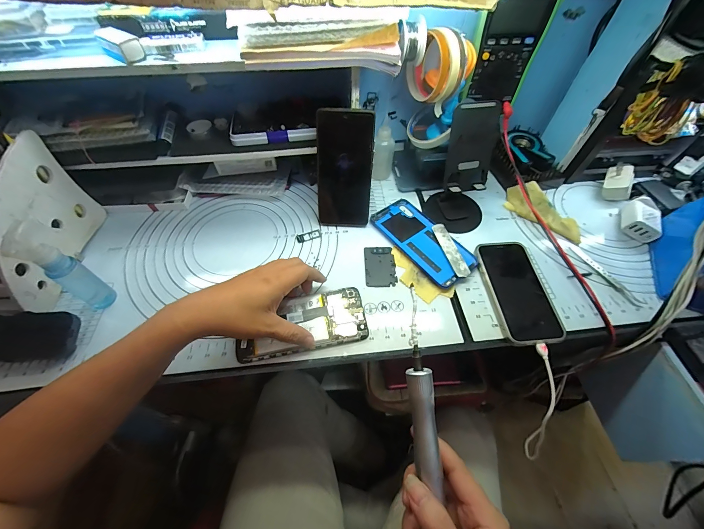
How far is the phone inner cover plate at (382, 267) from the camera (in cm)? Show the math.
Edge pixels: (380, 247), (380, 287)
Actual span ≈ 5.8 cm
Span in the image = 287 - 247 = 40 px
Focal length ≈ 300 px
Depth = focal length * actual span / span in the image = 300 * 5.8 / 40 = 43.5 cm
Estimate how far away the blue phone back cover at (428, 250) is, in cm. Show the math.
Edge pixels: (386, 207), (462, 278)
Actual span ≈ 15.7 cm
Span in the image = sqrt((462 - 386)^2 + (278 - 207)^2) = 104 px
Depth = focal length * actual span / span in the image = 300 * 15.7 / 104 = 45.3 cm
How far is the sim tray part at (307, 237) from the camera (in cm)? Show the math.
Edge pixels: (296, 240), (321, 233)
Actual span ≈ 4.0 cm
Span in the image = sqrt((321 - 296)^2 + (240 - 233)^2) = 26 px
Depth = focal length * actual span / span in the image = 300 * 4.0 / 26 = 46.2 cm
